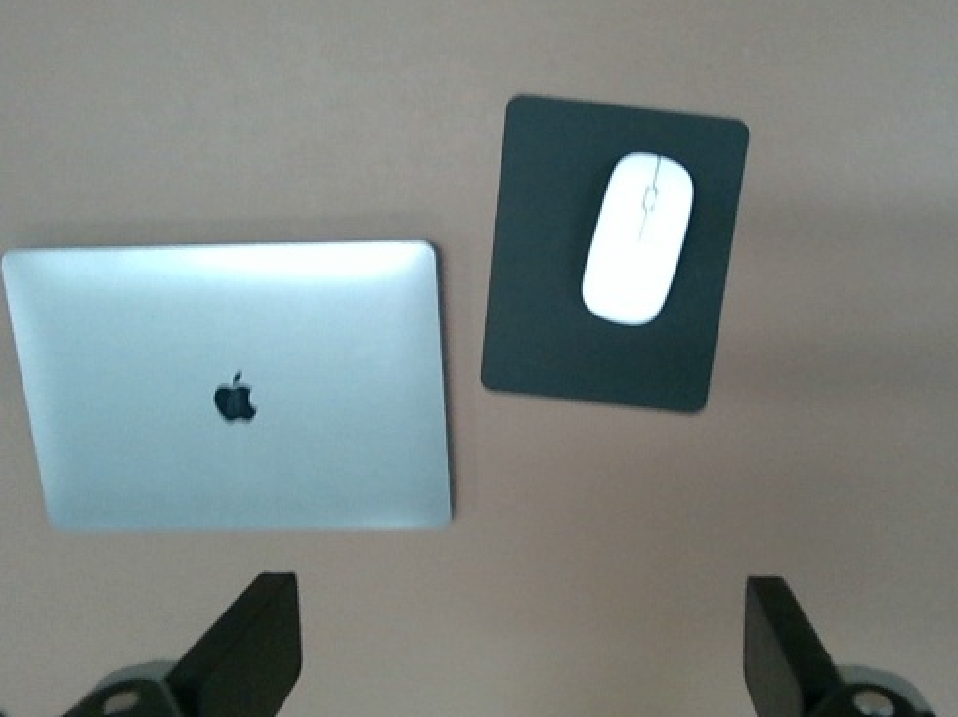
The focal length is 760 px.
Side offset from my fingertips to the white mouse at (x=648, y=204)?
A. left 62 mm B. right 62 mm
B
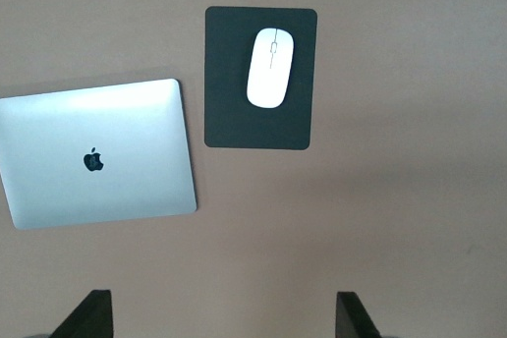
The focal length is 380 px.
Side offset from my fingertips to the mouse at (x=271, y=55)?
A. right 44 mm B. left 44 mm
A
